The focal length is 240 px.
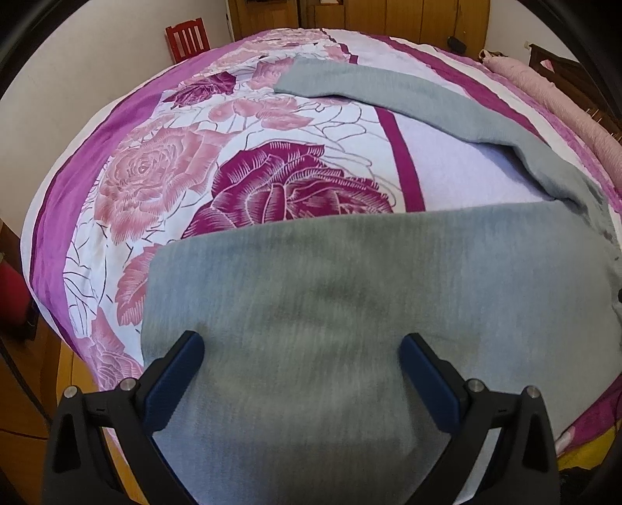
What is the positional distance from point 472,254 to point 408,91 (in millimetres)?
242

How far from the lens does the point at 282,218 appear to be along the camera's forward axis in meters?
0.128

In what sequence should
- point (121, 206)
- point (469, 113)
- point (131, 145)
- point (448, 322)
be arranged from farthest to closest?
point (469, 113)
point (131, 145)
point (121, 206)
point (448, 322)

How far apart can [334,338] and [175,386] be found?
68 mm

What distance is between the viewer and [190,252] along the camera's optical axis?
11.4 centimetres

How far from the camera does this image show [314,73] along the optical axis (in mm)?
236

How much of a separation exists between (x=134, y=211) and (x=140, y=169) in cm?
5.0

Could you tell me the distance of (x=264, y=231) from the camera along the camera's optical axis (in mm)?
118

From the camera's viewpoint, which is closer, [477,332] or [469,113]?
[477,332]

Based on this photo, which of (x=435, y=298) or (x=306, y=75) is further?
(x=306, y=75)

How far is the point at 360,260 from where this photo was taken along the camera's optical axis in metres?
0.111

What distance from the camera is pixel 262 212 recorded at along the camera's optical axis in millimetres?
130

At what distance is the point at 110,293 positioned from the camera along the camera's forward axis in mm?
112

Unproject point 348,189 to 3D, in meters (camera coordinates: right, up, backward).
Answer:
(0.028, 0.044, -0.134)

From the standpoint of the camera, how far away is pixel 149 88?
0.277 metres

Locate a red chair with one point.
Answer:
[186,39]

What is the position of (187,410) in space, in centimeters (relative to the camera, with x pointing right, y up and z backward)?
(-5.1, -6.5, -8.3)
